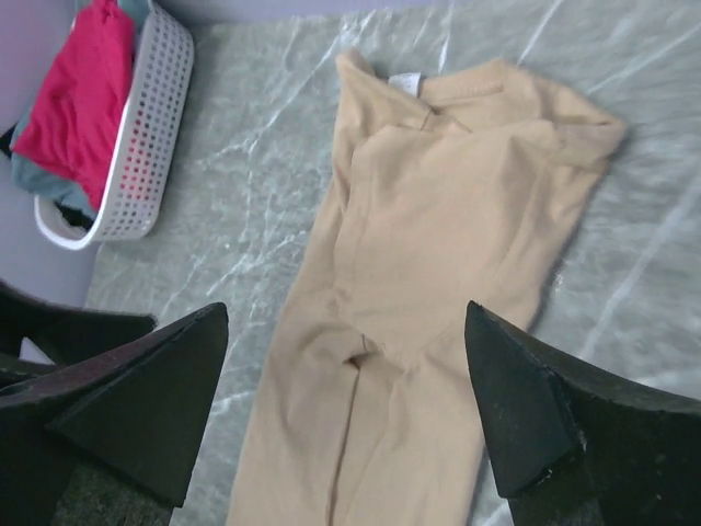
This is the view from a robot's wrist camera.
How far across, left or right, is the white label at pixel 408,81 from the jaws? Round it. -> right 5 cm
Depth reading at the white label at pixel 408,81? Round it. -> 38 cm
